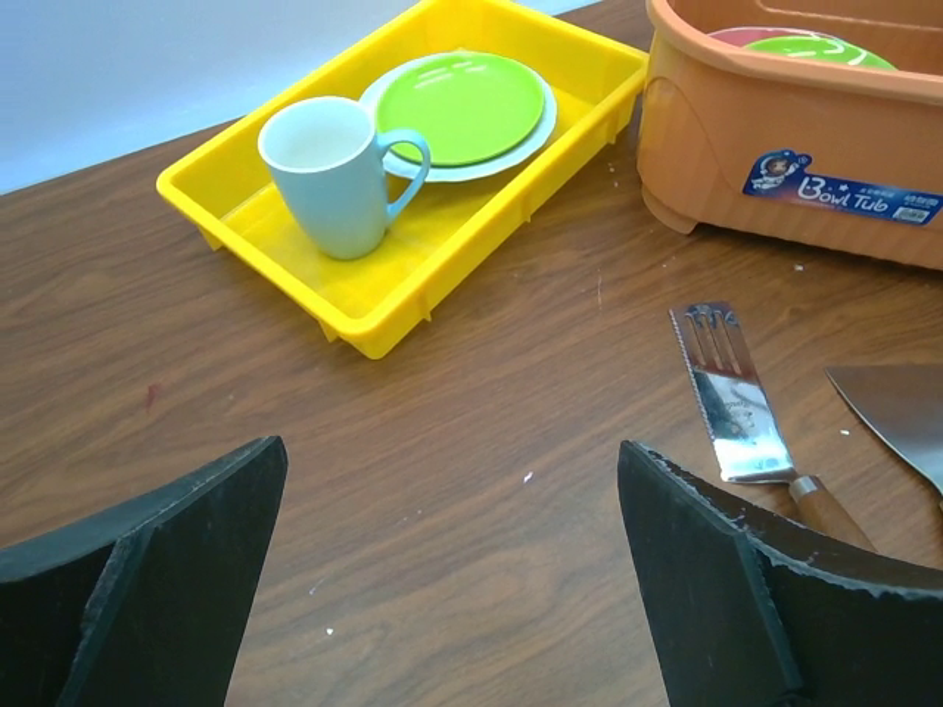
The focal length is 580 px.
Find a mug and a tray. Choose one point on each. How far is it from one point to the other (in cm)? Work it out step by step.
Mug: pixel (321, 148), depth ≈ 42.4 cm
Tray: pixel (444, 221), depth ≈ 49.0 cm
Offset across the image ≈ 9.5 cm
Depth offset = 49.0 - 42.4 = 6.6 cm
Distance = √(offset across the image² + depth offset²) = √(9.5² + 6.6²) = 11.6 cm
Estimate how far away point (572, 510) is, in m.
0.362
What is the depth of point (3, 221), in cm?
52.7
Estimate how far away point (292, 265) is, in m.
0.475
